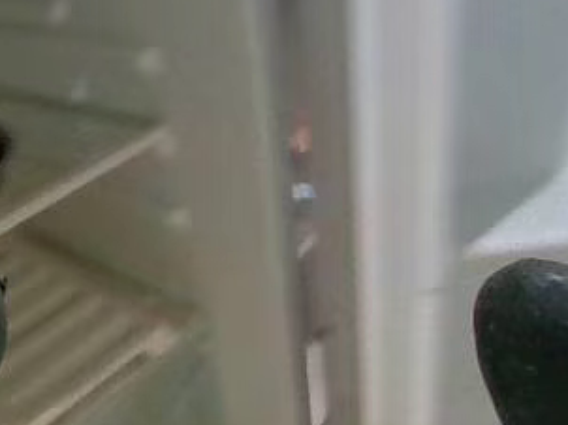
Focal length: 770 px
**Has the spot at pixel (337, 62) got more than 30 centimeters of space between it and the camera? Reply YES or NO.**
YES

**Which is closest to the camera between the spot at pixel (301, 335) and the spot at pixel (444, 382)?**
the spot at pixel (444, 382)

**Estimate the distance from the camera to the spot at pixel (226, 211). Roughly is fine.**
approx. 57 centimeters

**Say the depth of the spot at pixel (66, 277). Roughly is fine.**
approx. 68 centimeters

**Between the spot at pixel (301, 335) and the spot at pixel (226, 211), what's the distance? Roughly is fine.**
approx. 12 centimeters

**Guess how far the spot at pixel (544, 138) is from the lens. Roughly is fine.**
approx. 49 centimeters

